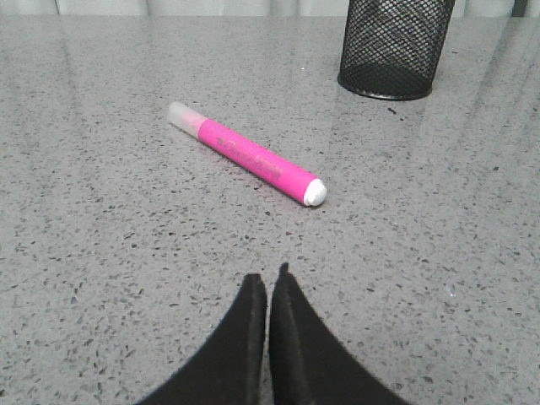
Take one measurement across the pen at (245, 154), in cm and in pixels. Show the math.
Real size ≈ 1.5 cm
Edge pixels: (239, 164), (253, 143)
Size in pixels = √((253 − 239)² + (164 − 143)²) = 25 px
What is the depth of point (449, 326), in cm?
16.3
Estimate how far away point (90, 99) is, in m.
0.327
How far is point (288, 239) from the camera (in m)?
0.201
